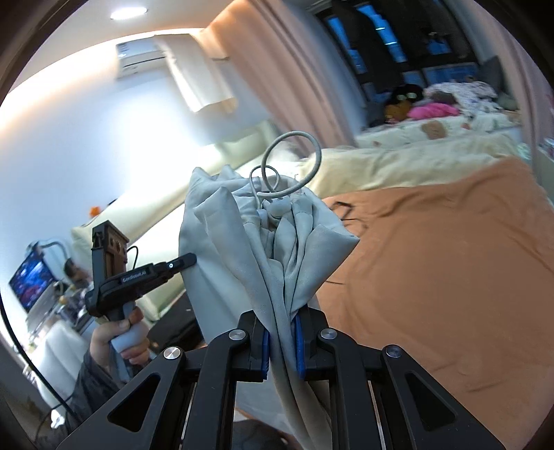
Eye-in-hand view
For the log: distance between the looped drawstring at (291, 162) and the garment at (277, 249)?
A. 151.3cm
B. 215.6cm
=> A
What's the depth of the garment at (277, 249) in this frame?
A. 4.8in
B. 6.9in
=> A
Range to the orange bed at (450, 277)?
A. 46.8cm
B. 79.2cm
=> A
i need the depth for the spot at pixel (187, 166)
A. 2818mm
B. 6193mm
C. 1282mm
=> C
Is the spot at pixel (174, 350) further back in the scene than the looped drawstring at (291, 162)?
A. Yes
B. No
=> B
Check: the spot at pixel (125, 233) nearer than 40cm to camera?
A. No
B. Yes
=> A
